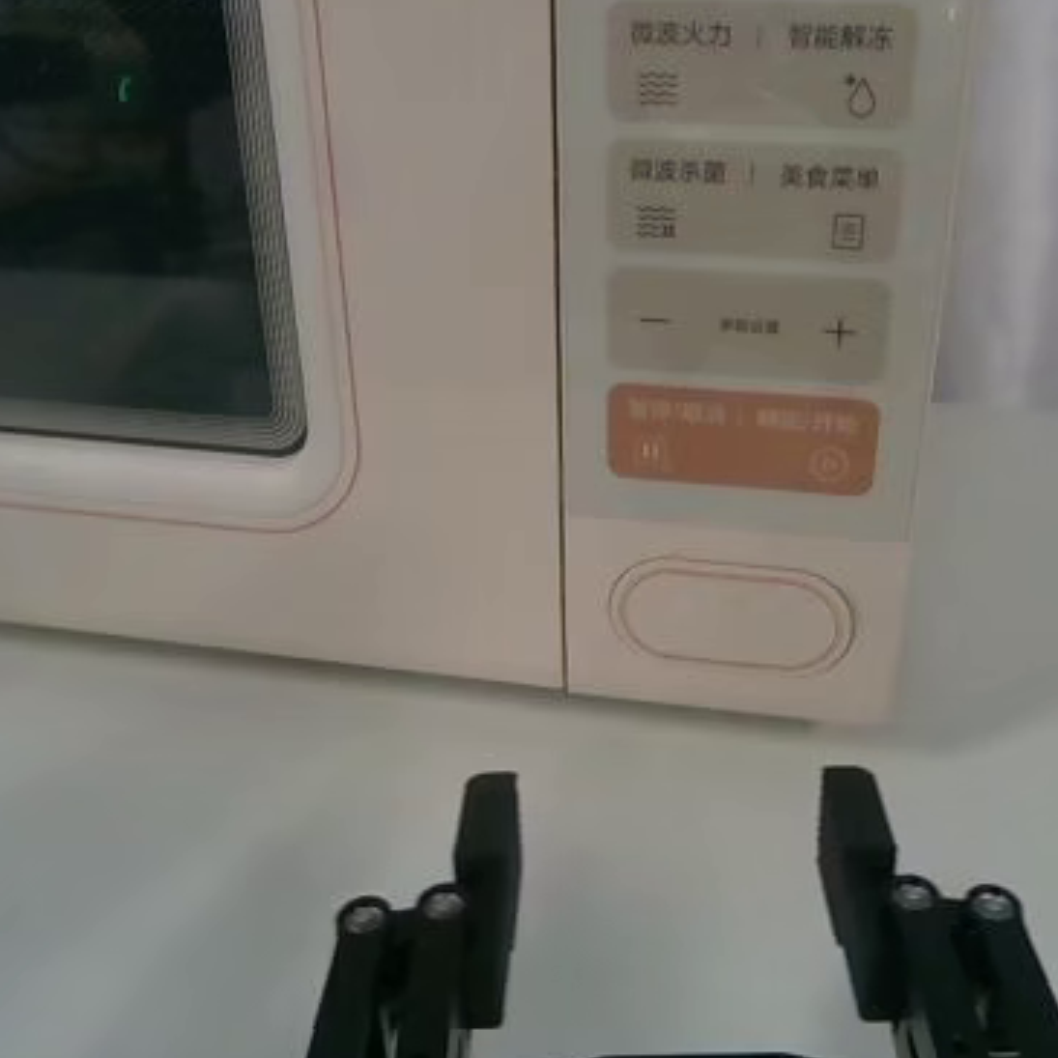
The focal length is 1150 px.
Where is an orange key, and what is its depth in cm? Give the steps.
Position in the image: (749, 442)
Edges: (608, 429), (876, 450)
Size in pixels = √((876 - 608)² + (450 - 429)²) = 269 px
True size ≈ 5.8 cm
Distance from the camera = focal length × true size / size in pixels = 1150 × 5.8 / 269 = 24.8 cm
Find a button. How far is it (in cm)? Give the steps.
Position in the image: (731, 621)
Edges: (610, 602), (849, 627)
Size in pixels = √((849 - 610)² + (627 - 602)²) = 240 px
True size ≈ 5.6 cm
Distance from the camera = focal length × true size / size in pixels = 1150 × 5.6 / 240 = 26.8 cm
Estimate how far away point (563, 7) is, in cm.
21.8
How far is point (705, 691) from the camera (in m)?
0.280
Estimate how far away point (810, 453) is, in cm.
24.7
